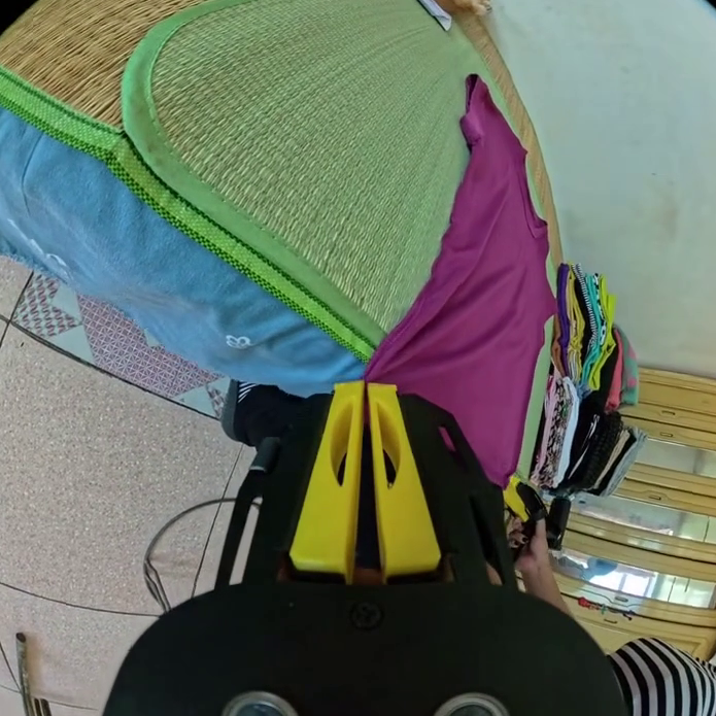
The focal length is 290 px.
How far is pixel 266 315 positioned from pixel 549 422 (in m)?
1.041

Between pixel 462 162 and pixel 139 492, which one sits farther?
pixel 139 492

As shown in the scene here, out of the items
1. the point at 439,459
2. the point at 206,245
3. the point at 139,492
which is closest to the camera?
the point at 439,459

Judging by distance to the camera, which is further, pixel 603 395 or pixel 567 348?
pixel 603 395

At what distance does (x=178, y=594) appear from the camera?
2.139 ft

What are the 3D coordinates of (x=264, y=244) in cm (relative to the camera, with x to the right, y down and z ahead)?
(-5.7, -7.0, 16.8)

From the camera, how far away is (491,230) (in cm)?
40.7

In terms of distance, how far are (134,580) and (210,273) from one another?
40.08 inches

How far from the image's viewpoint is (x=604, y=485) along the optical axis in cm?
97.8

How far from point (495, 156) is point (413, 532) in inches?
23.50

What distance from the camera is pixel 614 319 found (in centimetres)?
117.1

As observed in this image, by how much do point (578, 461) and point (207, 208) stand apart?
1.593 metres

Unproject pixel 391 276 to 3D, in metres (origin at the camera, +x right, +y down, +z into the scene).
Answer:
(0.030, -0.073, 0.256)

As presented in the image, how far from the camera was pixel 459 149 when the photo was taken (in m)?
0.344

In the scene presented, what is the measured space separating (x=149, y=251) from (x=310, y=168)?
0.121 m

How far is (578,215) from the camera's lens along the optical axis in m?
0.878

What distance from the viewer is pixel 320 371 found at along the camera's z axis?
10.22 inches

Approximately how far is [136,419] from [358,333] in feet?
2.320

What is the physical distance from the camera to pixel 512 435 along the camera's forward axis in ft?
1.881

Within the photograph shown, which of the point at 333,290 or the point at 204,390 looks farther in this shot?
the point at 204,390

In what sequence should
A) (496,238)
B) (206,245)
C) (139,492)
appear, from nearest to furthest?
(206,245) → (496,238) → (139,492)

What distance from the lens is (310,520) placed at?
0.065m

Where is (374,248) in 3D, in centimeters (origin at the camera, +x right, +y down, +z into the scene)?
(1.4, -9.3, 23.8)
